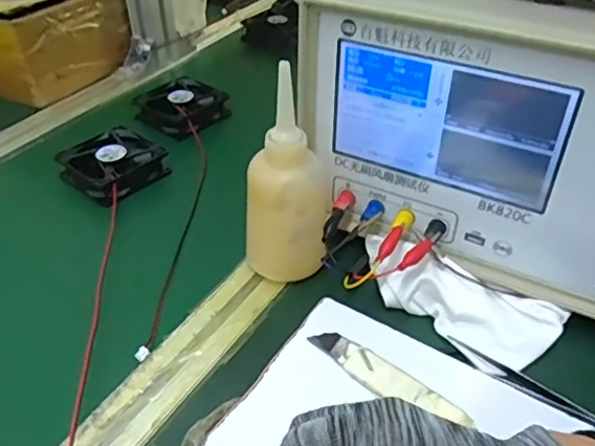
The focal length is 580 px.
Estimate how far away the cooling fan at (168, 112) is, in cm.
65.1
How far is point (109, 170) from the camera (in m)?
0.551
